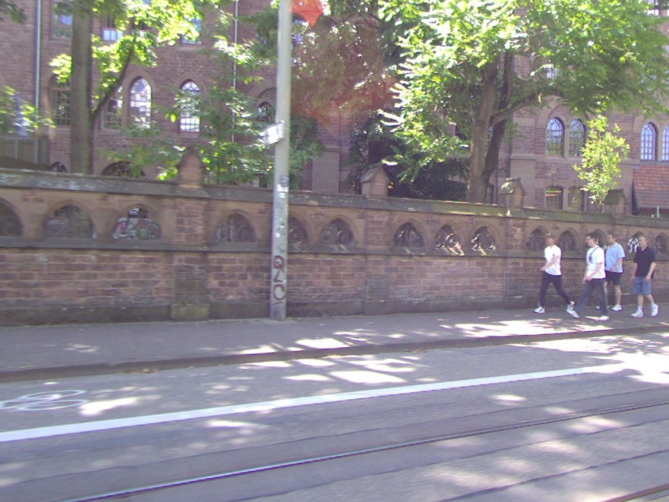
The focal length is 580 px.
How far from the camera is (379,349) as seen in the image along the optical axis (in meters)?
8.60

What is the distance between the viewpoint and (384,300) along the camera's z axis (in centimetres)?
1151

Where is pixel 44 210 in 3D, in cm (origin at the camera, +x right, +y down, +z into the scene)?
(-438, -60, 958)

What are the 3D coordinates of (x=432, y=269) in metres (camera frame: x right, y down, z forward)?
(2.06, 0.36, 12.12)

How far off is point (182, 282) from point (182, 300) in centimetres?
29

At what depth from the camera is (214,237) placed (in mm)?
10418

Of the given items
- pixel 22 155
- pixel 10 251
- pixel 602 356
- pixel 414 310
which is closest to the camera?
pixel 602 356

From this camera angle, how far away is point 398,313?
11.4 m

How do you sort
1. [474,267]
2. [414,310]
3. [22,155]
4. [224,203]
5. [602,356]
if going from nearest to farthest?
[602,356]
[224,203]
[414,310]
[474,267]
[22,155]

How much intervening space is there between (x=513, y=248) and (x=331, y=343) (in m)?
6.18

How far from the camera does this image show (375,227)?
1145cm

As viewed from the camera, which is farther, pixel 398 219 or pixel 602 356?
pixel 398 219

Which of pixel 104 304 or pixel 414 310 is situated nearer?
pixel 104 304

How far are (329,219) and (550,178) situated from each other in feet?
71.8

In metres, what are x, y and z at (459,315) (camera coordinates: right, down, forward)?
(2.48, 1.23, 11.32)

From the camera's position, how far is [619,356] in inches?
307

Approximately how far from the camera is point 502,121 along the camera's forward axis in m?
17.2

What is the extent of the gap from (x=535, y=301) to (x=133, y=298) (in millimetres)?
8195

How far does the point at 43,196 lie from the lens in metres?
9.34

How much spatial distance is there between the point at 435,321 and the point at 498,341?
1.50 metres

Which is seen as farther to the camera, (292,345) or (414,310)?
(414,310)

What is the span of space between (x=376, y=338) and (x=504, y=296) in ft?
16.3

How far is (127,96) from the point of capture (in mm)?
28287
